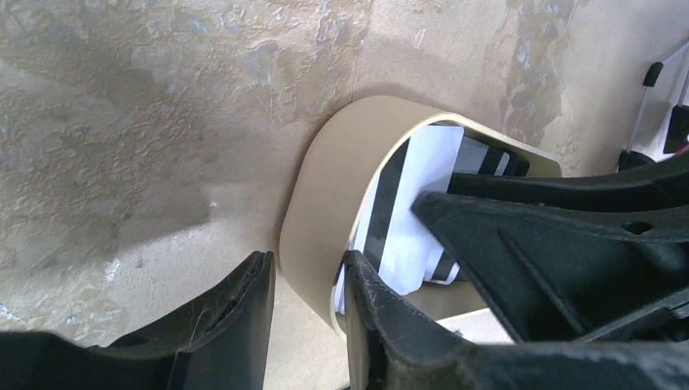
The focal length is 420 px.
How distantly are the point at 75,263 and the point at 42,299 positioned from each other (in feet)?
0.047

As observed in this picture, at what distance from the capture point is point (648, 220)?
15.2cm

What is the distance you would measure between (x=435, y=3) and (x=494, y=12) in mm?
52

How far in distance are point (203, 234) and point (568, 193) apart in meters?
0.156

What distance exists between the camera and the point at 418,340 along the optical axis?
0.240 ft

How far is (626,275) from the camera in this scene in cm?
16.0

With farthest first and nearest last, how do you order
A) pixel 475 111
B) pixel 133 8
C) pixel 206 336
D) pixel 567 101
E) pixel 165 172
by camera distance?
pixel 567 101 > pixel 475 111 > pixel 165 172 > pixel 133 8 > pixel 206 336

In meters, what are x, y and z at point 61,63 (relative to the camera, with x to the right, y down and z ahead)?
(-0.075, -0.035, 0.107)

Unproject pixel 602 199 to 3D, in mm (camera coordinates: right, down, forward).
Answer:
(111, 2, 182)

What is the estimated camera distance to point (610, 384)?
0.032 m

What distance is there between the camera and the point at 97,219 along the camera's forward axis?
0.128 metres

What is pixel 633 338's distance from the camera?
0.163 m

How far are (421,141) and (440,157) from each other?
0.062 feet

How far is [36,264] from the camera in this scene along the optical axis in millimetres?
121

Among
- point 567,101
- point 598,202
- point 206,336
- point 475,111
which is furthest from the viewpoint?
point 567,101

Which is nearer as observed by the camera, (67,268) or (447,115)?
(67,268)

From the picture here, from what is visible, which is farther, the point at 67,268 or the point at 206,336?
the point at 67,268

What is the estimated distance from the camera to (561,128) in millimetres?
346

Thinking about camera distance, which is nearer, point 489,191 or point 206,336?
point 206,336

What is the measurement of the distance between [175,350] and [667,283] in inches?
6.52

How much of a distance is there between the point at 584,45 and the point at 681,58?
0.977 feet

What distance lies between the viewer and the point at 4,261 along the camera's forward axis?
0.378 feet

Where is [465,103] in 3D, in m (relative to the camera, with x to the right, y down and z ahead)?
(0.068, -0.052, 0.239)
